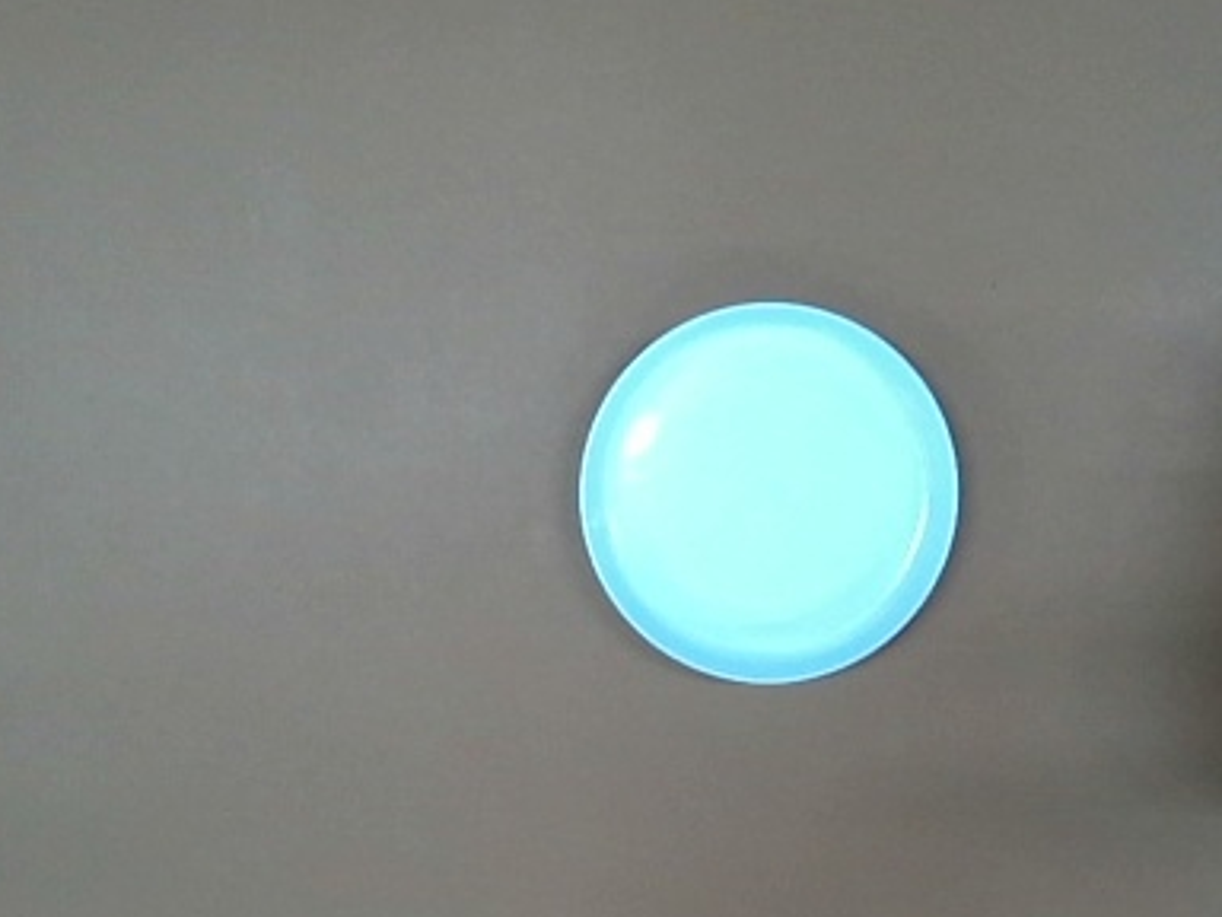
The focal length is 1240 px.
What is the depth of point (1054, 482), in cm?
61.9
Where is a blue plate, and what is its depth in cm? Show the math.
Location: (771, 472)
Opposite edges: (768, 304), (768, 682)
Size in the image = 682 - 304 = 378 px
Real size ≈ 18.5 cm
Distance from the camera = focal length × real size / size in the image = 1240 × 18.5 / 378 = 60.7 cm
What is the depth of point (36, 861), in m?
0.656
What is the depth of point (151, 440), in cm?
62.6
